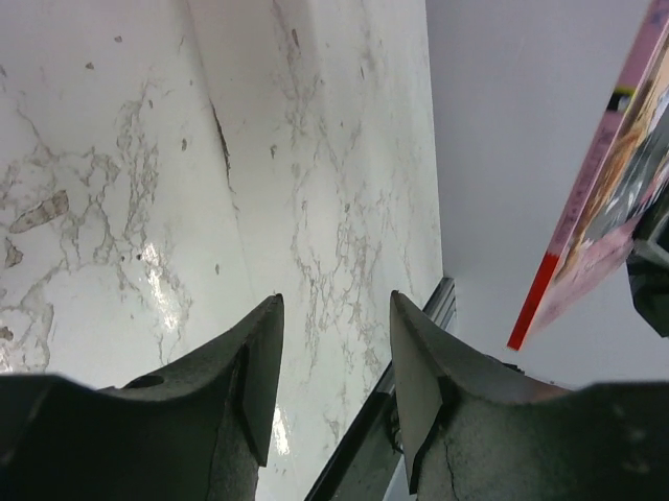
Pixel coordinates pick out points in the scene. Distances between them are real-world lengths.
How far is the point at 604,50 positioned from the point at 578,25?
0.180 feet

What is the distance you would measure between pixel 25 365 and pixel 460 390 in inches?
7.19

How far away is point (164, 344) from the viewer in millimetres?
228

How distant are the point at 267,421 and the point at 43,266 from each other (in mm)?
128

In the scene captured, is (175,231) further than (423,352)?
Yes

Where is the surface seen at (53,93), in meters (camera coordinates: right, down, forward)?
(-0.123, -0.068, 0.174)

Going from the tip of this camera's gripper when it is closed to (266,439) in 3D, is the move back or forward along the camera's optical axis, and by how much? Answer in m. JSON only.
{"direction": "back", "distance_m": 0.037}

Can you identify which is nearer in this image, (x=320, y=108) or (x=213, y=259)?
(x=213, y=259)

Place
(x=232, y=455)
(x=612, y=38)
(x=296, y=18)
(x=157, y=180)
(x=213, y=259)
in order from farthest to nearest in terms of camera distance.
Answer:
(x=612, y=38) > (x=296, y=18) > (x=213, y=259) > (x=157, y=180) > (x=232, y=455)

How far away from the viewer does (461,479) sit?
0.068 m

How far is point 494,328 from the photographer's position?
862 millimetres

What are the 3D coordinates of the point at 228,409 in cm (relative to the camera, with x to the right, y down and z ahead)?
(-2.1, 2.9, 7.5)

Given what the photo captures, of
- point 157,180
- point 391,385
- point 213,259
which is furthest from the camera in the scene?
point 391,385

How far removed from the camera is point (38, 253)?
0.170m

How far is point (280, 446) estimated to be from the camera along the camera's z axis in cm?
33.0

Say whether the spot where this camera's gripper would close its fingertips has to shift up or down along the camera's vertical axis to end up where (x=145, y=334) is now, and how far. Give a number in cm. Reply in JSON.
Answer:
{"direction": "down", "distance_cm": 2.6}

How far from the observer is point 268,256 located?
0.308m

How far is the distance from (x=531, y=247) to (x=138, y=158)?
72.6 cm

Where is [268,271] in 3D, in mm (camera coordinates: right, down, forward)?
(-55, 15, 309)

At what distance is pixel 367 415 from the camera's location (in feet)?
1.580

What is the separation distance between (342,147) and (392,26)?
222mm

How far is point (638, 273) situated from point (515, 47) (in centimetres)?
47.2

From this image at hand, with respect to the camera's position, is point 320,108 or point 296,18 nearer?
point 296,18

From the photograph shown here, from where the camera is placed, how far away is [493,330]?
866mm

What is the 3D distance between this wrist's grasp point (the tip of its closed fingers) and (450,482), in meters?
0.083

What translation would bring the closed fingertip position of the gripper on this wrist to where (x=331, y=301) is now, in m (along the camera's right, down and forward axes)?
(-0.007, 0.029, 0.248)

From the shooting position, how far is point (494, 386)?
0.068 metres
